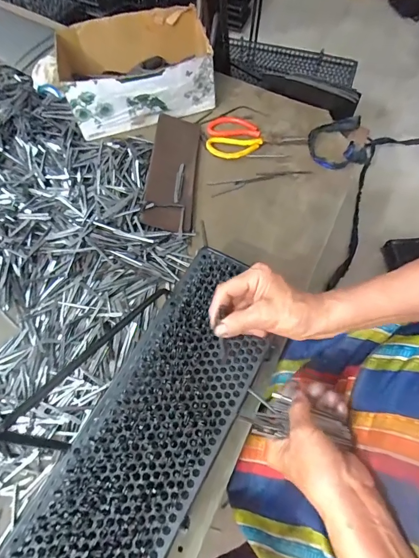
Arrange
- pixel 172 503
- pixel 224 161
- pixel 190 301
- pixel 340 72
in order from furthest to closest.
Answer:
pixel 340 72 > pixel 224 161 > pixel 190 301 > pixel 172 503

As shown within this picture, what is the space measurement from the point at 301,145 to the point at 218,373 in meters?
0.478

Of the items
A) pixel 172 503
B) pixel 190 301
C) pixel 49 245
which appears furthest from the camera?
pixel 49 245

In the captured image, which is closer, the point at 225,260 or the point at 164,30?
the point at 225,260

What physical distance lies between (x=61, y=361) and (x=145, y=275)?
17.6 centimetres

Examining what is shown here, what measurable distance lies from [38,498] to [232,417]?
0.221 m

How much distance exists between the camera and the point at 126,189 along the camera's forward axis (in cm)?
61.1

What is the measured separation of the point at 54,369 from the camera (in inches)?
18.41

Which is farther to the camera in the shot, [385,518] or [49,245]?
[49,245]

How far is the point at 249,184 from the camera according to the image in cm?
64.6

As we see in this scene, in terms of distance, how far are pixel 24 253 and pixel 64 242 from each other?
6.6cm

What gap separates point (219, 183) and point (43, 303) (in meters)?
0.364

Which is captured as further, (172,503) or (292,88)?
(292,88)

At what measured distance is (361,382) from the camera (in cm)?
38.8

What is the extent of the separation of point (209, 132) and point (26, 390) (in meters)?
0.566

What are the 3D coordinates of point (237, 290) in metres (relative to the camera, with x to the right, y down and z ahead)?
(0.028, 0.012, 0.362)

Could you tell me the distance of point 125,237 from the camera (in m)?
0.566

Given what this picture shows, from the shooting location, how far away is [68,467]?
0.365m

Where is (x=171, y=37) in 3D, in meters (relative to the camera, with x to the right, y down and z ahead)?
(-0.080, -0.510, 0.756)

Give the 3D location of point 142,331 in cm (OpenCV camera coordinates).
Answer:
(-9.9, 7.7, 51.0)

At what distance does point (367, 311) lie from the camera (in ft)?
1.140

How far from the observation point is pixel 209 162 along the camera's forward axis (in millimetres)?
670

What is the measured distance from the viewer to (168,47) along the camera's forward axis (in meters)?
0.768
